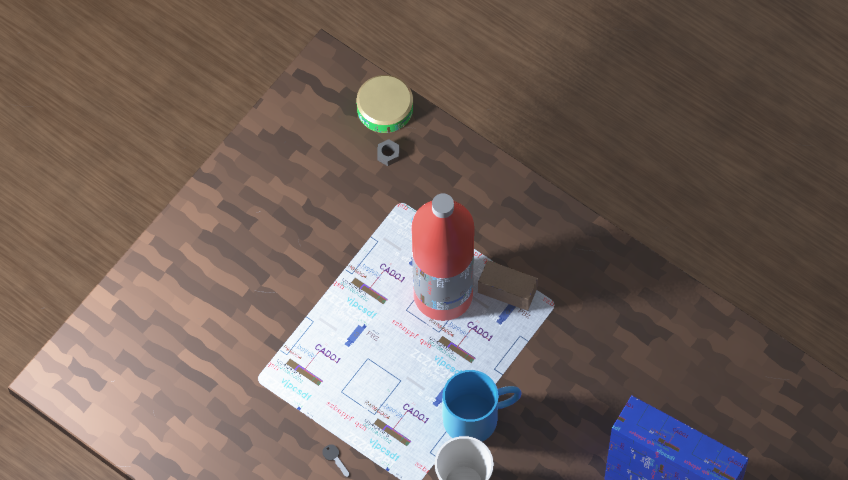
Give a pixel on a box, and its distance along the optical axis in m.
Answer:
(507,285), 4.183 m

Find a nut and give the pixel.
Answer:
[388,159]

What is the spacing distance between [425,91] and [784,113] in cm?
65.7

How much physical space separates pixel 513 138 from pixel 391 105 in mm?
924

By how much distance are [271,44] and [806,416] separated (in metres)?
1.55

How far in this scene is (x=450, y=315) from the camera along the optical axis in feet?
13.75

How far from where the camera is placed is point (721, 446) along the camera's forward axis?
12.802ft

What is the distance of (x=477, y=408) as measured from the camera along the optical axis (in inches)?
163.15

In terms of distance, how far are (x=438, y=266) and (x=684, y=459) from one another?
44.4 centimetres

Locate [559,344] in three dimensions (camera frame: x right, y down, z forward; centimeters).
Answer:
(19.8, 15.3, 418.9)

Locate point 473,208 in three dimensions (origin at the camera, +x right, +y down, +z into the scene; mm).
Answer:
(74, -47, 4281)

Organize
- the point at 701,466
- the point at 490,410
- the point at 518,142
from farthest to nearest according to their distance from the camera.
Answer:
the point at 518,142 → the point at 490,410 → the point at 701,466

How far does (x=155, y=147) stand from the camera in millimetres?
5212

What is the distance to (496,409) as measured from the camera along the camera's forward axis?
4.07m

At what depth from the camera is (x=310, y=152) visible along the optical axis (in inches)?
170.16

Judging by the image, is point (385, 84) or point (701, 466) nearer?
point (701, 466)

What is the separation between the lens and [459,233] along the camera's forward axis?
156.75 inches

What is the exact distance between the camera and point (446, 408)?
4051 mm

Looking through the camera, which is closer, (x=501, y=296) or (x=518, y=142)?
(x=501, y=296)
